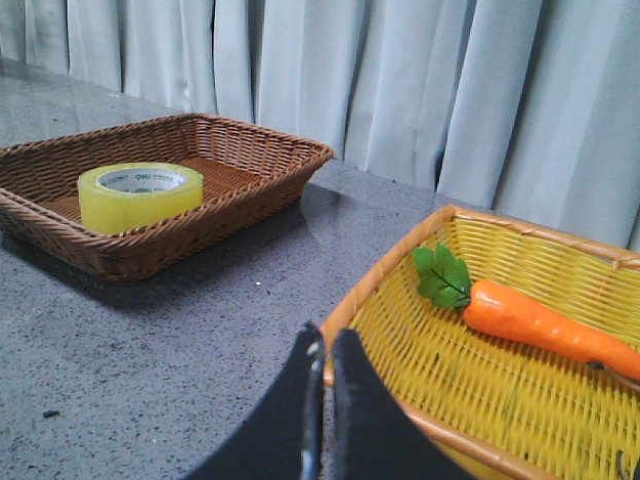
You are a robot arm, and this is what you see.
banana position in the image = no banana in view
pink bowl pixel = not in the image
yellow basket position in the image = (484, 394)
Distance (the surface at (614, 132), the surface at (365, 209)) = 28.9 centimetres
